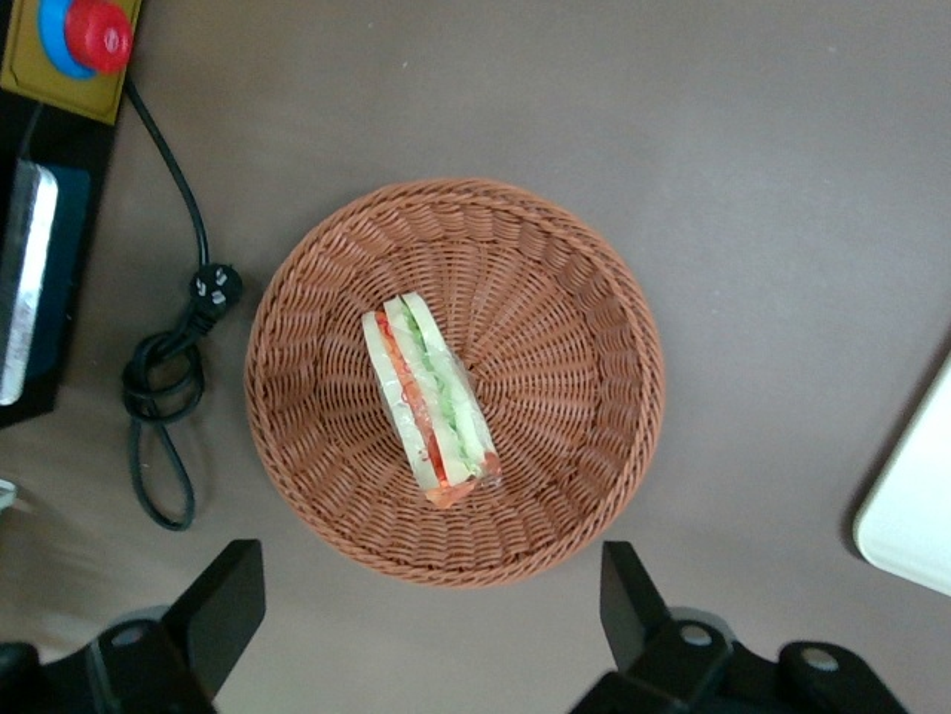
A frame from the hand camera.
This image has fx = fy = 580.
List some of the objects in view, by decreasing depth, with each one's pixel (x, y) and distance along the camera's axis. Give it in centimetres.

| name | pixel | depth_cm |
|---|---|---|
| white plastic tray | [902, 528] | 46.5 |
| black power cable | [164, 381] | 46.2 |
| brown wicker basket | [557, 339] | 43.1 |
| wrapped sandwich | [440, 424] | 35.8 |
| red emergency stop button | [98, 33] | 34.3 |

